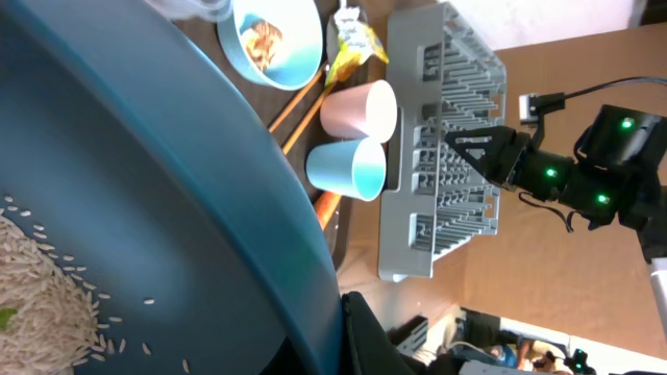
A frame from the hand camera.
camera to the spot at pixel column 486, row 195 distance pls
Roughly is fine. Approx. 38 inches
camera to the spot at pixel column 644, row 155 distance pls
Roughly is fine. Approx. 14 inches
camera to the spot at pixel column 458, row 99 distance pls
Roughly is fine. Approx. 29 inches
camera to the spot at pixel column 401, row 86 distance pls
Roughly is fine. Approx. 23 inches
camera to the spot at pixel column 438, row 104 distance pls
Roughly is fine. Approx. 22 inches
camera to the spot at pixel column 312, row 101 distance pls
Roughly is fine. Approx. 18 inches
